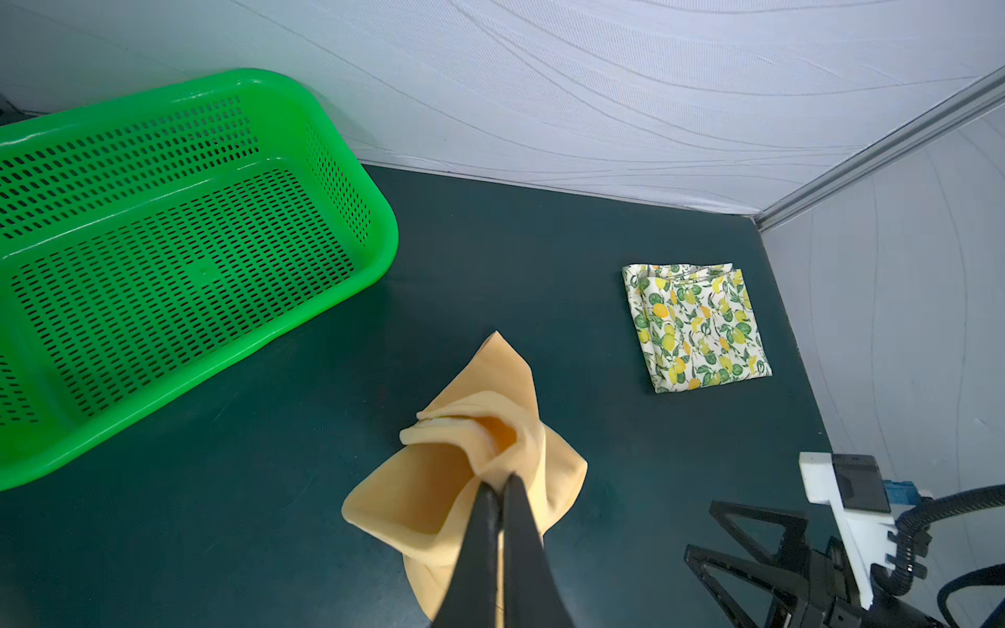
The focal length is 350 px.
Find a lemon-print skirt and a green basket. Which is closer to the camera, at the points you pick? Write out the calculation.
Lemon-print skirt: pixel (689, 304), depth ≈ 54.4 cm
Green basket: pixel (197, 219), depth ≈ 41.3 cm
Depths: 41.3 < 54.4
Closer to the camera: green basket
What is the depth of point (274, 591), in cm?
33.3
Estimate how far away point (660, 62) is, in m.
0.399
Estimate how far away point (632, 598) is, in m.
0.414
